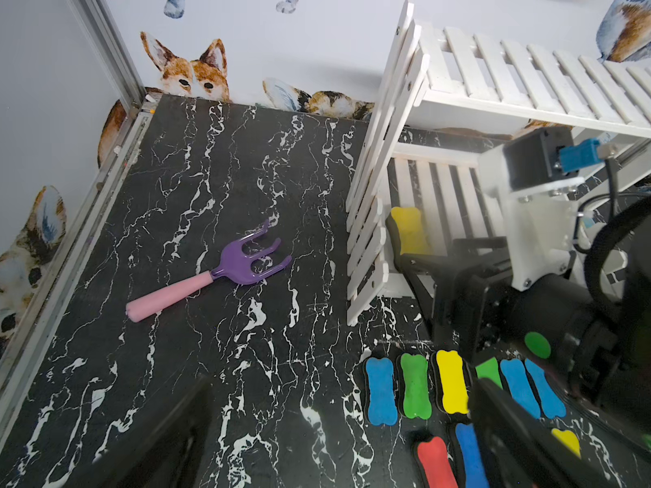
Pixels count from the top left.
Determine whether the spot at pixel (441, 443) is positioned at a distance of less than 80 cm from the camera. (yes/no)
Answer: Yes
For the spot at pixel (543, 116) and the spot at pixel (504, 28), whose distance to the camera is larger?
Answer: spot at pixel (504, 28)
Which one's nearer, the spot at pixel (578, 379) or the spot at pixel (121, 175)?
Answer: spot at pixel (578, 379)
